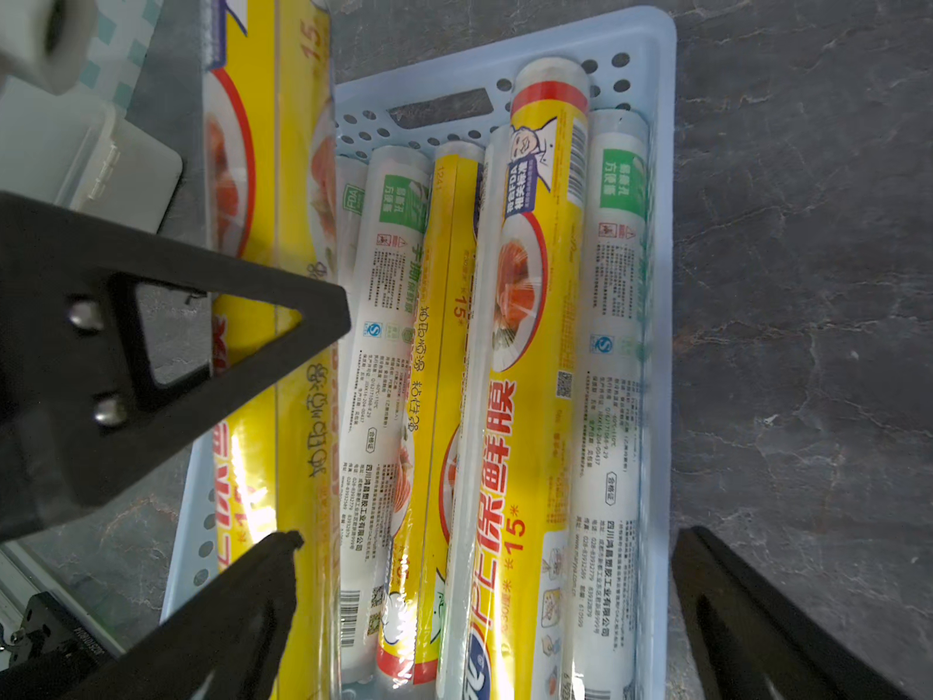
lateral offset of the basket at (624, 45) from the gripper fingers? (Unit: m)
Right by 0.065 meters.
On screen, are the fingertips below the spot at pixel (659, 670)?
No.
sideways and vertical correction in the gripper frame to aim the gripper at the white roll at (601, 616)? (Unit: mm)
Right by 51 millimeters, then down by 89 millimeters.
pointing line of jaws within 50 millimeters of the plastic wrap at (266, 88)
No.
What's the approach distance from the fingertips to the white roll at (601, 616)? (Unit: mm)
Approx. 41 millimeters.
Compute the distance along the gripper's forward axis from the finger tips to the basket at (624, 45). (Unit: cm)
Approx. 15.9 centimeters.
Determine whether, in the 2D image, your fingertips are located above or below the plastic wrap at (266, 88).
Below.
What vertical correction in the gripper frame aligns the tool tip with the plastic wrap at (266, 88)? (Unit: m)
Up by 0.099 meters.
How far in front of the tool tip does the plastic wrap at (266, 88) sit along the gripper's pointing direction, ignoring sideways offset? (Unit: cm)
Approx. 8.9 centimeters.
